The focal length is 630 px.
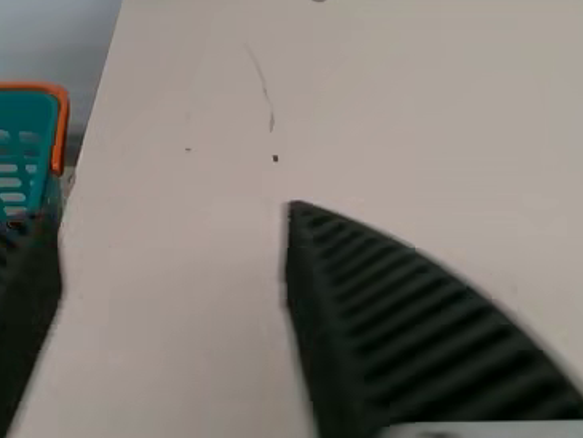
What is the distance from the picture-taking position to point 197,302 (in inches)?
13.13

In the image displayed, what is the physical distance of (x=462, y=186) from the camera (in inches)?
16.19

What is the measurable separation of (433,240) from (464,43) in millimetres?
214

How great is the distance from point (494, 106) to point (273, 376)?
0.888ft

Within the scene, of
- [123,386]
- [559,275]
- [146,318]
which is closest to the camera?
[123,386]

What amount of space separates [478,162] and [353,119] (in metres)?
0.087

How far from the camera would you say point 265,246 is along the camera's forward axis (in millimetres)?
363

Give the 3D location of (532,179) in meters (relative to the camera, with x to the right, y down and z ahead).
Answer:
(0.153, -0.025, 0.420)

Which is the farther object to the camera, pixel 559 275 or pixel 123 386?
pixel 559 275

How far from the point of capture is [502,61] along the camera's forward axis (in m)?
0.507

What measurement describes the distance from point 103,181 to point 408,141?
0.674 feet

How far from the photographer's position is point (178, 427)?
289 millimetres

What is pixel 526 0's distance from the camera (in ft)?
1.872

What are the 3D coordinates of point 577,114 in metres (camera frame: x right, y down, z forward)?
(0.202, -0.075, 0.470)

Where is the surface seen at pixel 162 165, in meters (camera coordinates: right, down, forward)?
(-0.085, -0.035, 0.399)

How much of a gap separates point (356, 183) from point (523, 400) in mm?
323

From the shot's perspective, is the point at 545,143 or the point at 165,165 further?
the point at 545,143

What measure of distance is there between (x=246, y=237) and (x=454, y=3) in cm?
32.1

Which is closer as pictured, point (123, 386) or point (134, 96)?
point (123, 386)

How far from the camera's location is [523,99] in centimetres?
47.6

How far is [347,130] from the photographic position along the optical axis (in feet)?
1.432

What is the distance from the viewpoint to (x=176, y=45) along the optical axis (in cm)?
48.7

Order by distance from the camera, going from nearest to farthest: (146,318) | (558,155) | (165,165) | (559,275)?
(146,318), (559,275), (165,165), (558,155)
